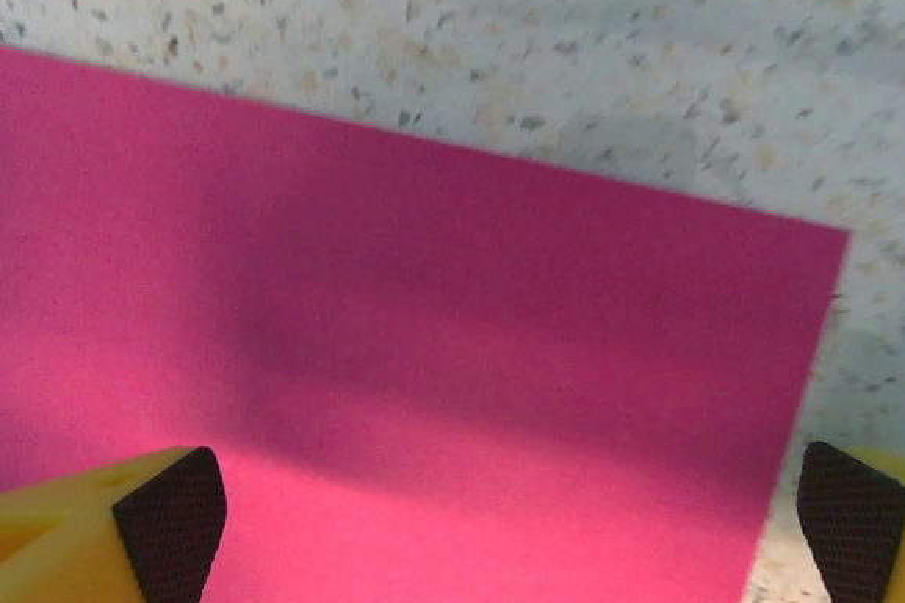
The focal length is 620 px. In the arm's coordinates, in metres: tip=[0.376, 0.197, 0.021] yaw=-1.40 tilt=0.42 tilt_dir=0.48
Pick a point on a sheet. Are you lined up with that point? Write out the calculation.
Sheet: at (423, 386)
Where the gripper would land: (521, 449)
Error right in the picture ≈ -0.016 m
Error up in the picture ≈ 0.011 m
Picture right, in the arm's axes = (cos(yaw), sin(yaw)) = (cos(-1.40), sin(-1.40)) = (0.170, -0.985)
Picture up, in the arm's axes = (-sin(yaw), cos(yaw)) = (0.985, 0.170)
Move = error right · picture right + error up · picture up = -0.016 · (0.170, -0.985) + 0.011 · (0.985, 0.170) = (0.008, 0.018) m
Target = tip + move = (0.376, 0.197) + (0.008, 0.018) = (0.384, 0.215) m
Length of the move = √(0.008² + 0.018²) = 0.01970 m
Lined up (within 0.02 m)? 0.01970 < 0.02, so yes
